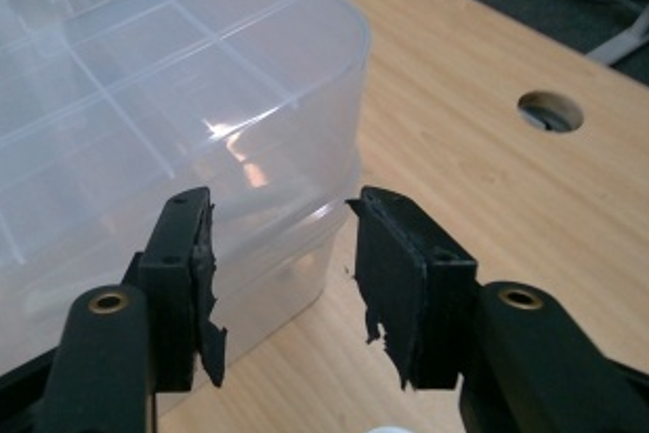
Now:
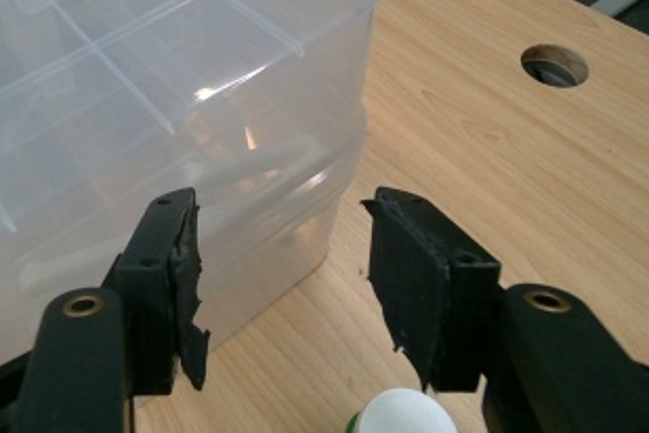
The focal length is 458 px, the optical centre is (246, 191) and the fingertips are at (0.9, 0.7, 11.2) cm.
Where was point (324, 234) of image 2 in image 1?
[321, 269]
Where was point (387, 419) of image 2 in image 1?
out of view
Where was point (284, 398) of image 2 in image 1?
out of view
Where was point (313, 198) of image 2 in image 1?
[311, 234]
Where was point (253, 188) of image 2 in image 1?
[252, 224]
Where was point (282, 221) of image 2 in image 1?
[280, 255]
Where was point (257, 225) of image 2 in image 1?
[256, 259]
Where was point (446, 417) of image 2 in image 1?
out of view
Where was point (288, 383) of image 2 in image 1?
[281, 418]
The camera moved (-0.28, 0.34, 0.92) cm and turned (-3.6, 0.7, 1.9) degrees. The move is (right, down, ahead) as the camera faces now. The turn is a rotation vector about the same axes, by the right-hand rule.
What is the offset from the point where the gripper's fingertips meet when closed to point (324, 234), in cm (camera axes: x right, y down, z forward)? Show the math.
Match in image 1: (321, 269)
Lens distortion: small
Without the rotation = (321, 269) rotated by (3.6, -0.7, -1.9) degrees = (317, 237)
Disparity in x = 317 - 324 = -7 px, too small to triangulate
Depth by eye ≈ 25.4 cm
Right of the camera = (x - centre x) × depth / focal length = (324 - 246) × 25.4 / 458 = 4.3 cm
Down from the camera = (y - centre y) × depth / focal length = (234 - 191) × 25.4 / 458 = 2.4 cm
Offset = (right, down, depth) - fingertips = (4.3, 2.4, 25.4) - (0.9, 0.7, 11.2) = (3.4, 1.7, 14.2) cm
Between the fingers? no
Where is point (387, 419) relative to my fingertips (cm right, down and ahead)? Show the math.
Match in image 1: out of view, so can't triangulate
Depth by eye ≈ 18.3 cm
Right of the camera = (x - centre x) × depth / focal length = (387 - 246) × 18.3 / 458 = 5.6 cm
Down from the camera = (y - centre y) × depth / focal length = (419 - 191) × 18.3 / 458 = 9.1 cm
Offset = (right, down, depth) - fingertips = (5.6, 9.1, 18.3) - (0.9, 0.7, 11.2) = (4.7, 8.4, 7.1) cm
Between the fingers? no
